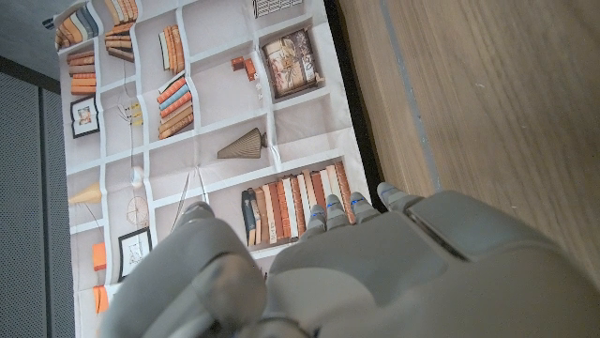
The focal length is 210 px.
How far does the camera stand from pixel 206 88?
1.818 feet

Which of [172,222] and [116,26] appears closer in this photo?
[172,222]

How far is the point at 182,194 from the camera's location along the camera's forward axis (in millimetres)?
527

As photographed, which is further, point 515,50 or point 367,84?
point 367,84

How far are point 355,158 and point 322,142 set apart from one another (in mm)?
82

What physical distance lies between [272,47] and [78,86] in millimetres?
614

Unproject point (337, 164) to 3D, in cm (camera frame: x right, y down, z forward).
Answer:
(8.1, -3.1, 46.9)

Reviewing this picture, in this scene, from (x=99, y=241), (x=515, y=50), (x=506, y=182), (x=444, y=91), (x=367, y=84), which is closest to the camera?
(x=515, y=50)

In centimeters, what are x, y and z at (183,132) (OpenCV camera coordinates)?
(-31.5, -11.4, 55.5)

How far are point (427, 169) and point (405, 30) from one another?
0.149 meters

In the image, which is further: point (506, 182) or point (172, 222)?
point (172, 222)

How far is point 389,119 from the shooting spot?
0.348 m

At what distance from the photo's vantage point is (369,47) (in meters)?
0.368

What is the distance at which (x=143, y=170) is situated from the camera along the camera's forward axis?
0.554 m

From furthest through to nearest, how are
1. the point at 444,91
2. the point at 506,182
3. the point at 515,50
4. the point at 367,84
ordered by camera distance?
the point at 367,84 > the point at 444,91 > the point at 506,182 > the point at 515,50

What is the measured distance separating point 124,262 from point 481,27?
75.1 centimetres

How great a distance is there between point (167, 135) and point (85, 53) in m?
0.398

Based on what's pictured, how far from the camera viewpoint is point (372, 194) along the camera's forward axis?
0.486 m

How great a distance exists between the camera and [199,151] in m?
0.536

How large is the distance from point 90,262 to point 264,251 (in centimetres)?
48.0

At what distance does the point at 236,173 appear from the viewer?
1.660 feet

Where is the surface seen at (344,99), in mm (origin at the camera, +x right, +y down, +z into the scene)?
(100, -168, 477)

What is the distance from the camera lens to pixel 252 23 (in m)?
0.539
